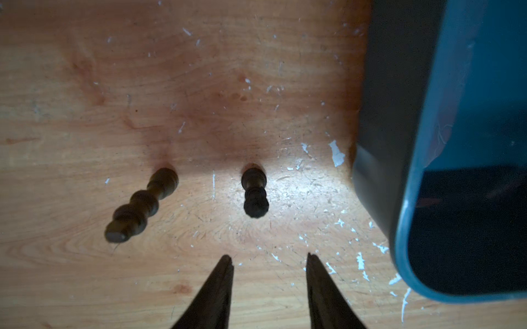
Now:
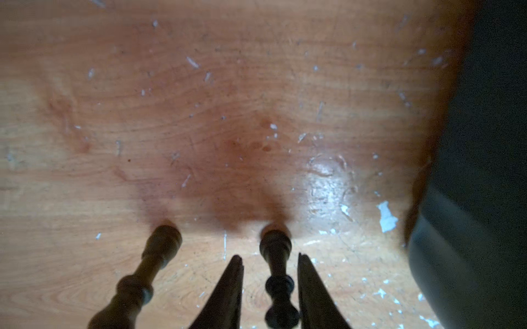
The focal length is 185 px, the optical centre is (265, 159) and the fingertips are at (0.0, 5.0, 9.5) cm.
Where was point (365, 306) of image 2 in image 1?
[330, 236]
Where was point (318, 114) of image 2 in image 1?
[279, 71]
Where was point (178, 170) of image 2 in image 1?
[176, 118]
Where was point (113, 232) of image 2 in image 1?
[120, 177]
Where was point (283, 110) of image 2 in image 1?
[253, 67]
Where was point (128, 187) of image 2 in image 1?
[135, 134]
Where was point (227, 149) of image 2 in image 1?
[214, 99]
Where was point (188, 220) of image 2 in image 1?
[184, 162]
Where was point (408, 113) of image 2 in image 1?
[341, 69]
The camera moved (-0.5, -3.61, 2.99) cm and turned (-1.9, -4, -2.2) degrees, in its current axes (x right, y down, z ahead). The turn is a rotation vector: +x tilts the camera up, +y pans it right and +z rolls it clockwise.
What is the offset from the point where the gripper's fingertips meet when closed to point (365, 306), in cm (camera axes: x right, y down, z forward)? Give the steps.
Same point in image 1: (330, 236)
Lens distortion: small
Corrected for the turn = (330, 236) rotated by (1.9, 4, 2.2) degrees = (341, 234)
Disparity in y = 234 − 306 = -72 px
Pixels from centre = 234 − 159 = 75 px
Depth = (focal length × move down − pixels from centre × move ahead) / disparity = (185 × (-3.61) − 75 × 2.99) / (-72) = (-667.85 − 224.25) / (-72) = -892.1 / (-72) = 12.4 cm
Right of the camera ≈ 6.7 cm
Down from the camera ≈ 9.3 cm
Offset = (right, down, depth) − fingertips = (6.7, 9.3, 12.4) − (0.0, 5.0, 9.5) = (6.7, 4.3, 2.9) cm
Between the fingers? no
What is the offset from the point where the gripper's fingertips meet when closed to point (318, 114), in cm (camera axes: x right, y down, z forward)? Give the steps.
Same point in image 1: (279, 71)
Lens distortion: small, but non-square pixels can throw off triangulation
Depth by eye ≈ 8.2 cm
Right of the camera = (x − centre x) × depth / focal length = (318 − 265) × 8.2 / 185 = 2.3 cm
Down from the camera = (y − centre y) × depth / focal length = (114 − 159) × 8.2 / 185 = -2.0 cm
Offset = (right, down, depth) − fingertips = (2.3, -2.0, 8.2) − (0.0, 5.0, 9.5) = (2.3, -7.0, -1.3) cm
Between the fingers? no
